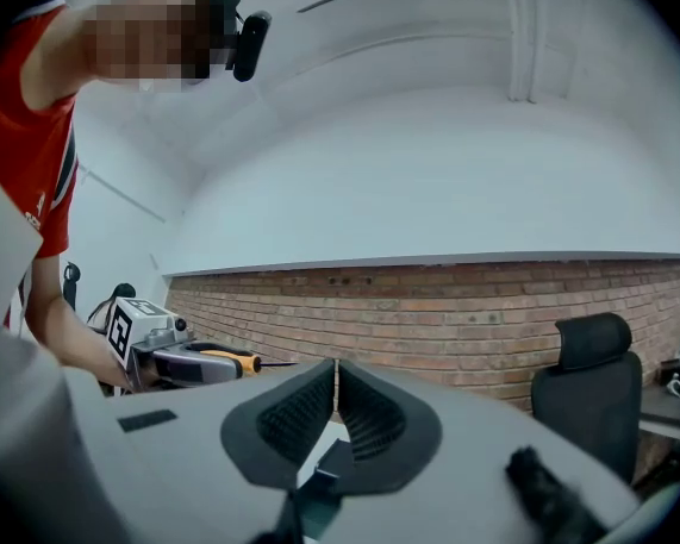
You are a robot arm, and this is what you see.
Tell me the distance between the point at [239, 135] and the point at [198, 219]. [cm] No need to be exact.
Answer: 118cm.
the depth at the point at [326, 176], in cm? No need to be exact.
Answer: 103cm.
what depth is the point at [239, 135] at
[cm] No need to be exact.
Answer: 174cm.
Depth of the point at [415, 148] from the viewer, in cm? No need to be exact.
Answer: 87cm.
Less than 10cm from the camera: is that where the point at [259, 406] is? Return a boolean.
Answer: True
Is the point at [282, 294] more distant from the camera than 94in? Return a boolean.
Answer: False
